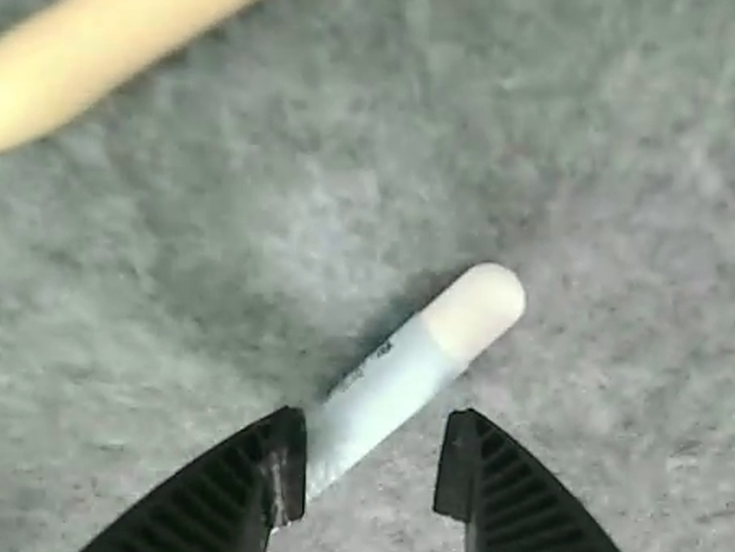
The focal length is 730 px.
Operator: Who's closer to the camera, the tan pen at (124,13) or point (407,305)?
Options: point (407,305) | the tan pen at (124,13)
Robot: the tan pen at (124,13)
Operator: What's the z-distance of point (127,303) from the camera?
Options: 19.4 cm | 6.4 cm | 11.1 cm
Robot: 11.1 cm
Operator: please estimate depth for the white pen at (400,372)
Options: 11.6 cm | 6.9 cm | 19.6 cm | 4.1 cm
Robot: 11.6 cm
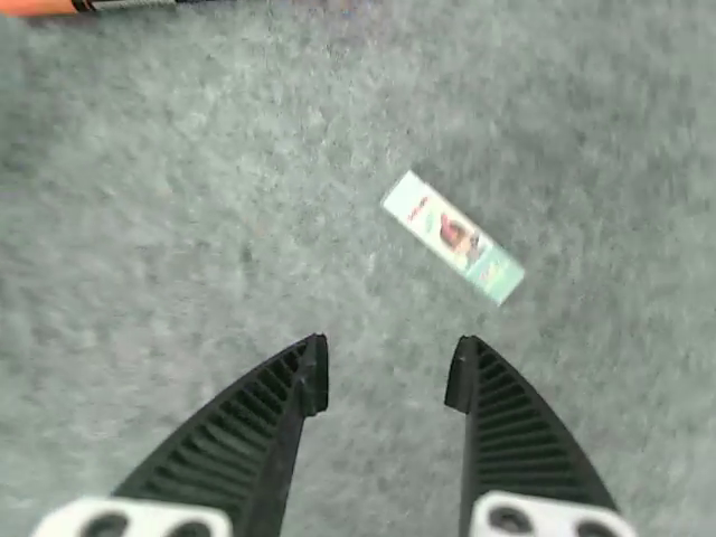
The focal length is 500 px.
Operator: Who's closer to the camera, point (487,231) or point (114,502)?
Options: point (114,502) | point (487,231)
Robot: point (114,502)
Operator: What's the z-distance of the small printed slip at (453,237) from the camera?
Options: 43.0 cm | 20.3 cm
Robot: 20.3 cm
Operator: please estimate depth for point (441,324)
Options: 10.7 cm | 20.9 cm | 5.5 cm | 2.8 cm
Robot: 20.9 cm
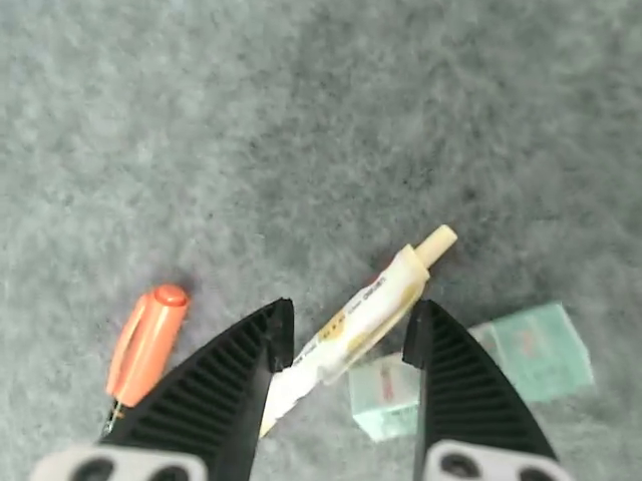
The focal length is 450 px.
Operator: Who's closer to the camera, point (31,401) or point (434,279)?
Options: point (434,279) | point (31,401)
Robot: point (434,279)
Operator: What's the z-distance of the cream pen at (361,316) from the camera?
Options: 12.4 cm | 37.7 cm | 17.9 cm | 26.0 cm
Robot: 12.4 cm
Operator: please estimate depth for point (299,80)
Options: 12.4 cm | 8.3 cm | 5.6 cm | 18.6 cm
Robot: 12.4 cm
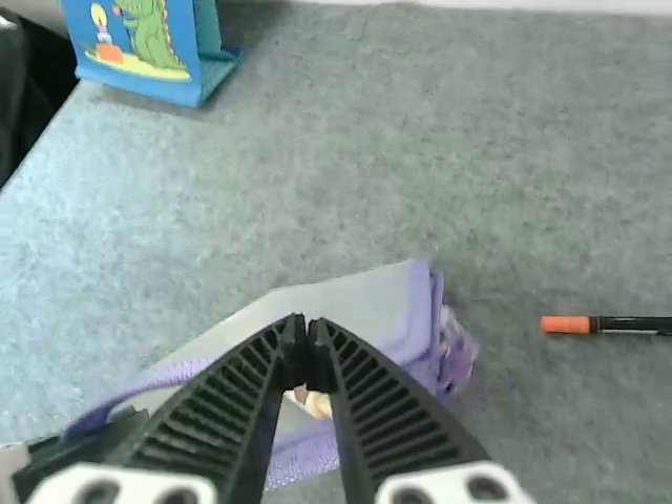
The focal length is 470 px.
Operator: Who's closer to the camera, the blue stand at (148,42) or the orange-capped pen at (603,327)?
Options: the orange-capped pen | the blue stand
Robot: the orange-capped pen
Operator: What's the z-distance of point (30,357) from the camera?
Options: 27.4 cm | 41.4 cm
Robot: 41.4 cm
Operator: please estimate depth for point (9,475)
Options: 11.5 cm | 16.4 cm
Robot: 11.5 cm
